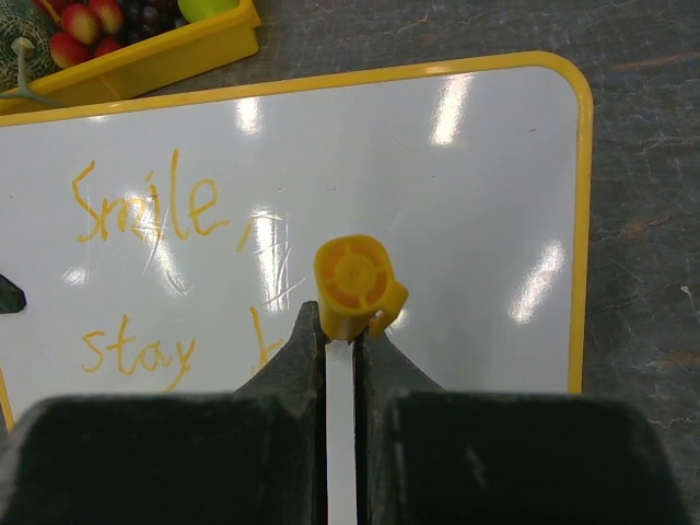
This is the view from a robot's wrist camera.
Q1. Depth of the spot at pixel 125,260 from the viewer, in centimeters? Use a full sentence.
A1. The z-distance from the camera to the spot at pixel 125,260 is 23.8 centimeters.

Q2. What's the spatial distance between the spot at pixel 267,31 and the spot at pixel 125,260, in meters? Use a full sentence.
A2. Measured point to point, the spot at pixel 267,31 and the spot at pixel 125,260 are 0.394 meters apart.

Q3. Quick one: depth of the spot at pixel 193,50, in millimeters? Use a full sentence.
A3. The spot at pixel 193,50 has a depth from the camera of 468 millimeters.

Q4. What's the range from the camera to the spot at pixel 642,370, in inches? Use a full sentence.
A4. The camera is separated from the spot at pixel 642,370 by 11.3 inches.

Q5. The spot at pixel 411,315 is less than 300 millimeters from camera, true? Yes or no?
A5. yes

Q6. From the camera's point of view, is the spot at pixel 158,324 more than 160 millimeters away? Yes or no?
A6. yes

